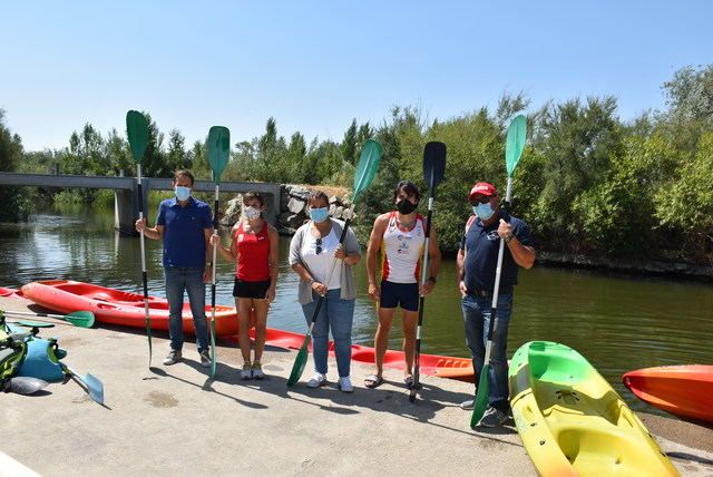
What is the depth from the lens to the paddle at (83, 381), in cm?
393.4
